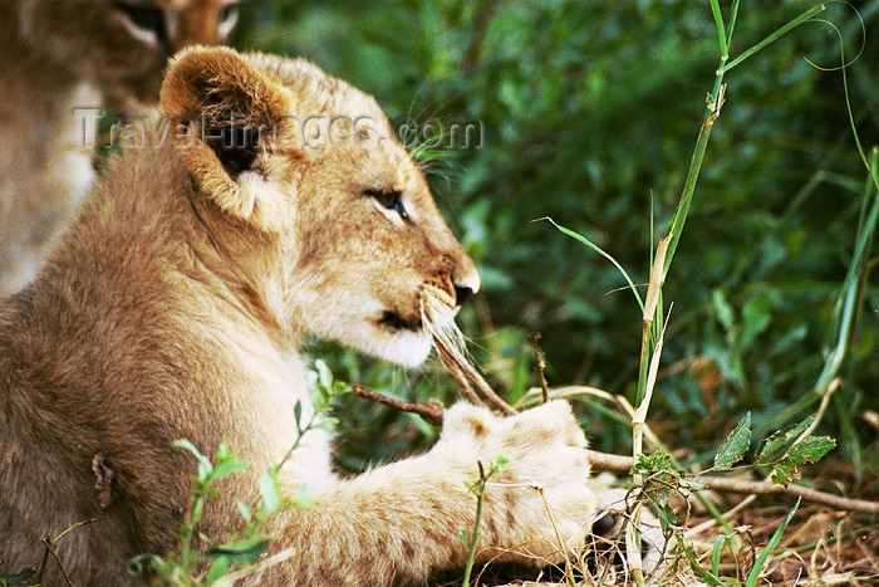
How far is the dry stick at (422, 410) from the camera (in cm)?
609.8
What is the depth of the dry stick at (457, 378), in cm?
615.2
